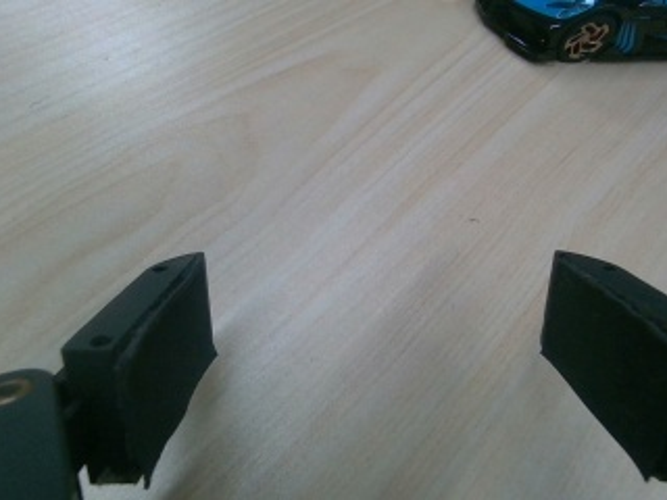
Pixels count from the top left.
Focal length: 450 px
(1) depth from camera for the toy car @ (x=634, y=28)
A. 4 in B. 7 in C. 12 in D. 2 in
Solution: B
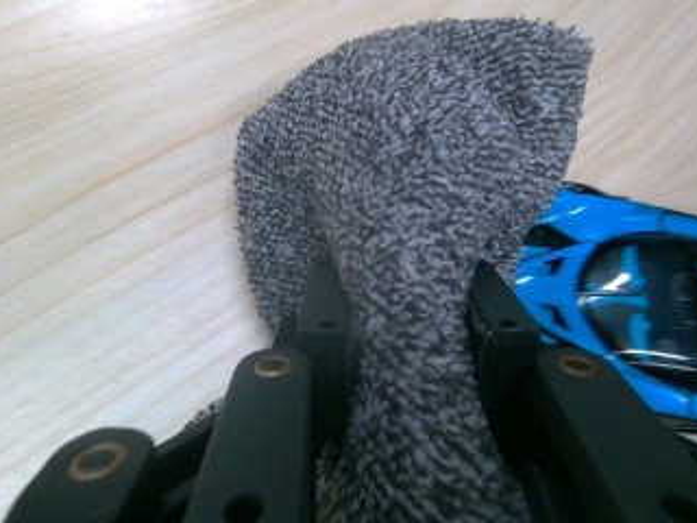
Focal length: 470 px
(2) depth from camera for the cloth @ (x=412, y=186)
A. 4 in B. 6 in
Solution: A
